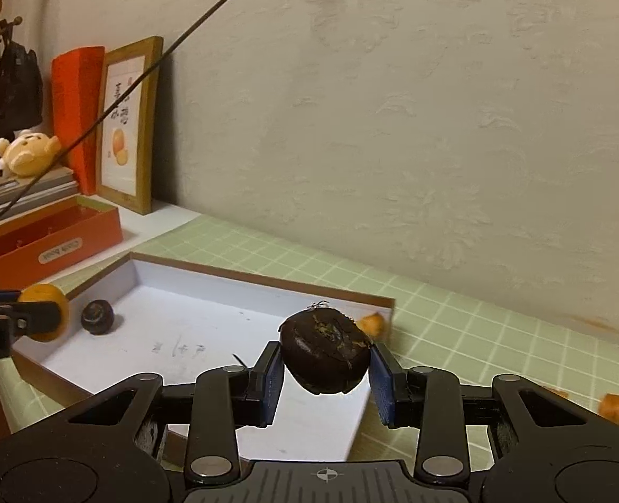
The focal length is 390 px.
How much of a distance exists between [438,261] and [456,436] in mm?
452

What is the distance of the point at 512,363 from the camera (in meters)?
0.343

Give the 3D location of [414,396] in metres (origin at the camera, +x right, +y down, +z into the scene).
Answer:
(0.027, 0.038, 0.095)

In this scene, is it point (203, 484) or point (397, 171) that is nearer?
point (203, 484)

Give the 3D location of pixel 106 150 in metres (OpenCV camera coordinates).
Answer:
(-0.470, -0.233, 0.805)

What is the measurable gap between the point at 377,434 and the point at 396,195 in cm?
31.3

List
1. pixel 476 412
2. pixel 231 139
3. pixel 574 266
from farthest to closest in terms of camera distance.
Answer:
pixel 231 139 → pixel 574 266 → pixel 476 412

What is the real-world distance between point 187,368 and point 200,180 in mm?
468

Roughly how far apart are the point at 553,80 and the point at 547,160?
91 millimetres

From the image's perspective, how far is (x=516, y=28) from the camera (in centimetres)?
33.5

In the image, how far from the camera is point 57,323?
203mm

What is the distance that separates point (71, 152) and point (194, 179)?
42.7cm

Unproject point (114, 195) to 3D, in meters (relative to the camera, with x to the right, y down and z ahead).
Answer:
(-0.436, -0.125, 0.802)

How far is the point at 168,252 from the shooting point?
56.4 cm

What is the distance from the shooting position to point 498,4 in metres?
0.335

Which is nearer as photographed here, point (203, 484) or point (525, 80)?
point (203, 484)

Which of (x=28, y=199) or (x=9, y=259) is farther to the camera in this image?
(x=28, y=199)

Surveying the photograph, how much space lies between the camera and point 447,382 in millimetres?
89

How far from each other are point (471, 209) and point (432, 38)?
0.211m

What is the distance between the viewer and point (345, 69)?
48.0 centimetres

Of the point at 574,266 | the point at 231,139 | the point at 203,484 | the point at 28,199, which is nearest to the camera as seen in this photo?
the point at 203,484

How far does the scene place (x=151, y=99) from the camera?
0.669 meters

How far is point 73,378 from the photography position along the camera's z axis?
319mm
